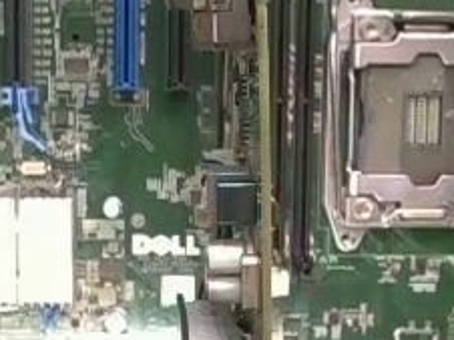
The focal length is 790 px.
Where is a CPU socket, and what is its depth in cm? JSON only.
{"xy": [418, 85], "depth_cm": 30.6}
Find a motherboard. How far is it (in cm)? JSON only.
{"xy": [57, 180], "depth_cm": 30.4}
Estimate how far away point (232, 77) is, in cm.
30.4
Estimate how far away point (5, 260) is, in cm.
30.6
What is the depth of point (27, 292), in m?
0.31
